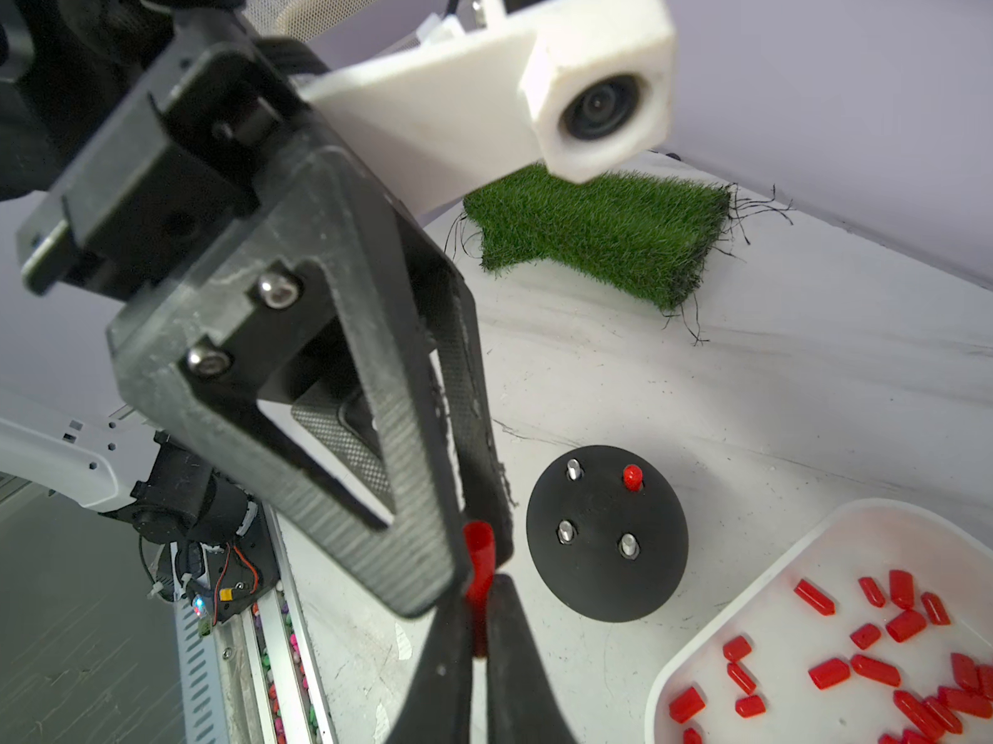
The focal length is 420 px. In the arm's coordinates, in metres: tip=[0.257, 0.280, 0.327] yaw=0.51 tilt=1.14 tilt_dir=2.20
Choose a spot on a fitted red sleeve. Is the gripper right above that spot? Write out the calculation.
Fitted red sleeve: pixel (632, 476)
Spot straight below the gripper: (476, 600)
Offset right in the image ≈ 0.061 m
Offset up in the image ≈ 0.097 m
Image right, in the arm's axes = (cos(yaw), sin(yaw)) = (cos(0.51), sin(0.51)) = (0.873, 0.488)
Image up, in the arm's axes = (-sin(yaw), cos(yaw)) = (-0.488, 0.873)
Move = offset right × image right + offset up × image up = 0.061 × (0.873, 0.488) + 0.097 × (-0.488, 0.873) = (0.006, 0.114) m
Target = tip + move = (0.257, 0.280) + (0.006, 0.114) = (0.263, 0.394) m
Distance to move = √(0.006² + 0.114²) = 0.114 m
Lined up (within 0.02 m)? 0.114 ≥ 0.02, so no
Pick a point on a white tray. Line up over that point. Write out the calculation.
White tray: pixel (823, 560)
Spot straight below the gripper: (476, 600)
Offset right in the image ≈ 0.201 m
Offset up in the image ≈ 0.071 m
Image right, in the arm's axes = (cos(yaw), sin(yaw)) = (cos(0.51), sin(0.51)) = (0.873, 0.488)
Image up, in the arm's axes = (-sin(yaw), cos(yaw)) = (-0.488, 0.873)
Move = offset right × image right + offset up × image up = 0.201 × (0.873, 0.488) + 0.071 × (-0.488, 0.873) = (0.141, 0.160) m
Target = tip + move = (0.257, 0.280) + (0.141, 0.160) = (0.398, 0.440) m
Distance to move = √(0.141² + 0.160²) = 0.213 m
Lined up to begin with (within 0.02 m)? 0.213 ≥ 0.02, so no
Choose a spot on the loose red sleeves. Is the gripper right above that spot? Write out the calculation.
Loose red sleeves: pixel (873, 669)
Spot straight below the gripper: (476, 600)
Offset right in the image ≈ 0.200 m
Offset up in the image ≈ 0.005 m (measured parallel to the ground, though from here the point appears below the landing spot)
Image right, in the arm's axes = (cos(yaw), sin(yaw)) = (cos(0.51), sin(0.51)) = (0.873, 0.488)
Image up, in the arm's axes = (-sin(yaw), cos(yaw)) = (-0.488, 0.873)
Move = offset right × image right + offset up × image up = 0.200 × (0.873, 0.488) + 0.005 × (-0.488, 0.873) = (0.172, 0.102) m
Target = tip + move = (0.257, 0.280) + (0.172, 0.102) = (0.429, 0.382) m
Distance to move = √(0.172² + 0.102²) = 0.200 m
Lined up (within 0.02 m)? 0.200 ≥ 0.02, so no
